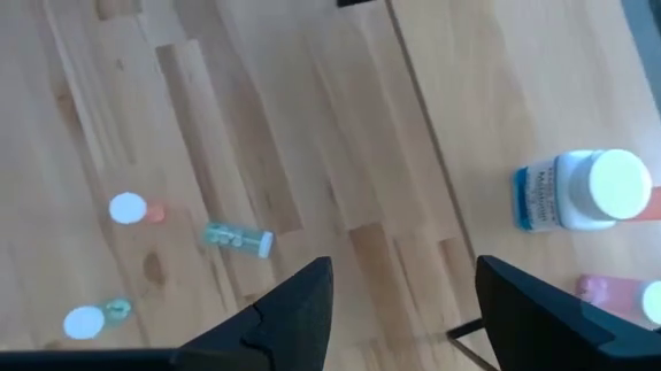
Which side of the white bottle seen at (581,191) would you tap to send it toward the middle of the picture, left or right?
right
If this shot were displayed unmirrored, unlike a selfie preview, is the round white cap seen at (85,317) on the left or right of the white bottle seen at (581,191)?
left
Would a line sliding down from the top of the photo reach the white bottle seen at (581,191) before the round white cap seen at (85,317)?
yes
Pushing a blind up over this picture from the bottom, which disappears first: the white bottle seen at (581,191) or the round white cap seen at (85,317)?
the round white cap
